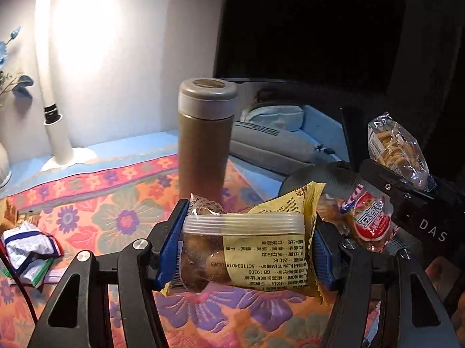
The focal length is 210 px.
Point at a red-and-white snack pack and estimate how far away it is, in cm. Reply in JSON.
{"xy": [370, 221], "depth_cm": 23.6}
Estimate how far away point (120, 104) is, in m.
0.416
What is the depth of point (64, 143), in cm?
31.2
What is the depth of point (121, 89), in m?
0.398
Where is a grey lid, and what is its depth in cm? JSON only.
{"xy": [207, 106], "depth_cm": 21.2}
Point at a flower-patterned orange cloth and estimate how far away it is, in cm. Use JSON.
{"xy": [106, 214], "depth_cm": 27.0}
